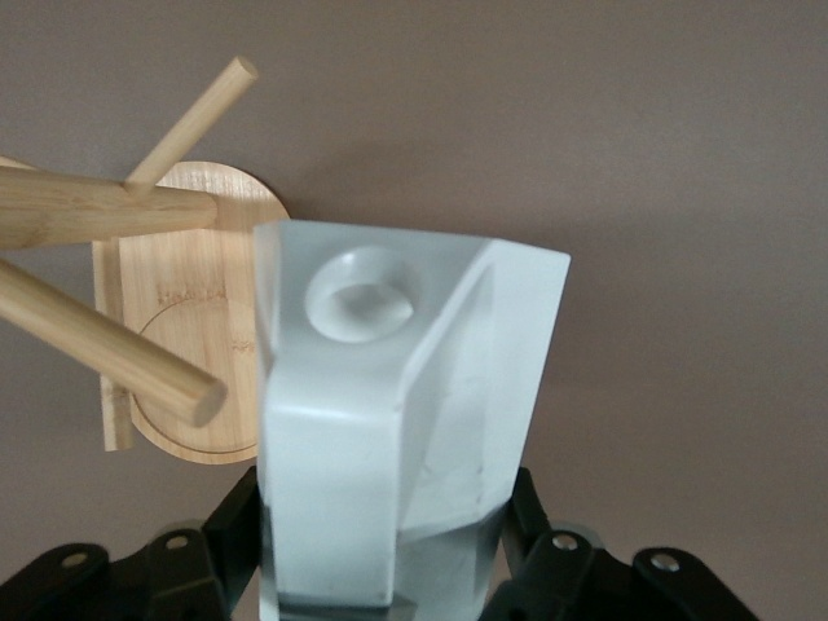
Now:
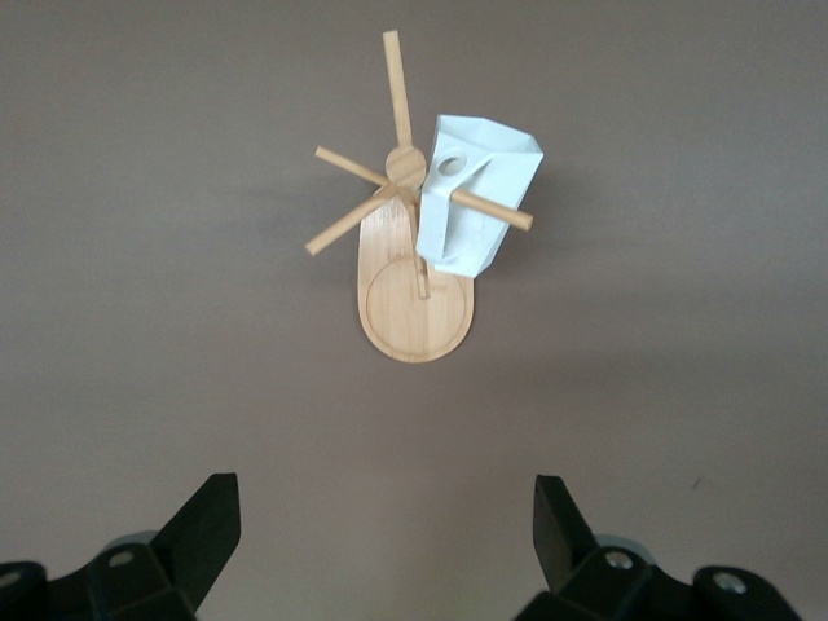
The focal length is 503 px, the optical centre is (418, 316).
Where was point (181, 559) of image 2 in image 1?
on the gripper
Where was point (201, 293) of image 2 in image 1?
out of view
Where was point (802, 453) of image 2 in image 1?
[768, 543]
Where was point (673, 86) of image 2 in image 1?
[616, 22]
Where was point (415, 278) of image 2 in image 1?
[216, 332]
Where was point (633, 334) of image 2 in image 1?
[554, 403]
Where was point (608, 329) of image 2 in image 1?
hidden
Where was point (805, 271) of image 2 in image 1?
[785, 306]
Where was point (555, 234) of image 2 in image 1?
hidden
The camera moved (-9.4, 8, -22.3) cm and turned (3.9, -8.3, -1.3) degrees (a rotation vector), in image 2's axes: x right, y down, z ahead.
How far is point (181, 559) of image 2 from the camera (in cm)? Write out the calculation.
Match in image 1: it moves with the camera, so can't triangulate
Estimated depth ≈ 11.6 cm
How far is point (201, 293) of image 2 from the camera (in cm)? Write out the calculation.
Match in image 1: out of view, so can't triangulate
Estimated depth ≈ 61.5 cm
